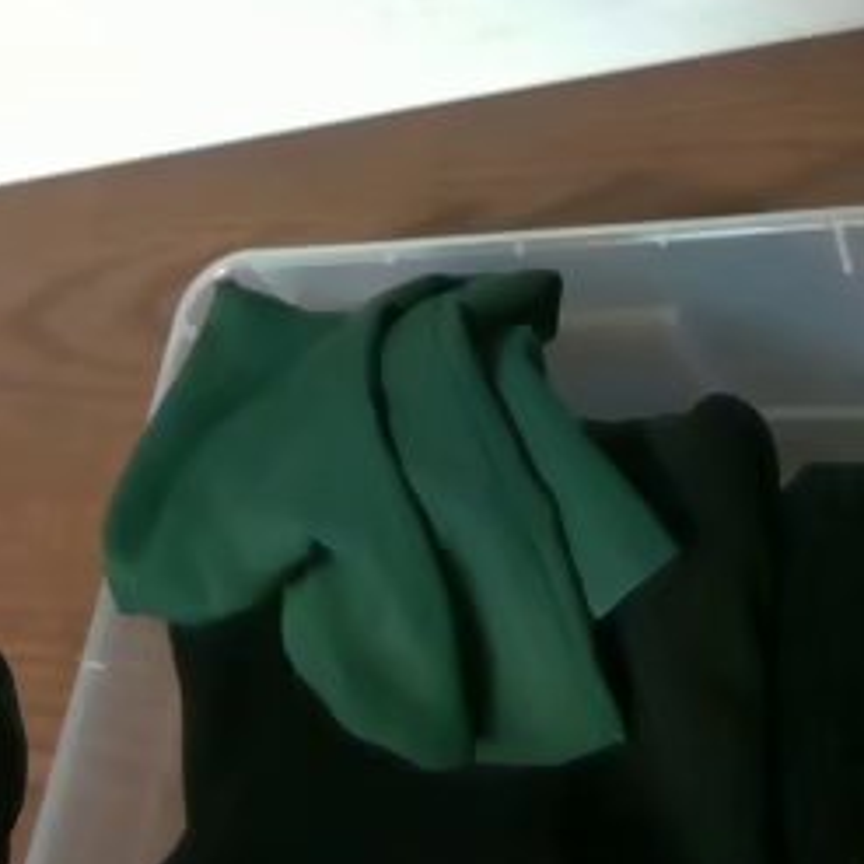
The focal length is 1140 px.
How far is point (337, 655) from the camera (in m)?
0.319
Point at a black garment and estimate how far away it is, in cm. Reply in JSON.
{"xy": [841, 561], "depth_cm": 32.6}
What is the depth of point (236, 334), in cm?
40.7
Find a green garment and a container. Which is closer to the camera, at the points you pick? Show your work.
Green garment: pixel (365, 473), depth: about 33.0 cm
Container: pixel (785, 309), depth: about 39.5 cm
Depths: 33.0 < 39.5
Answer: green garment
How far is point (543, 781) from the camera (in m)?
0.317
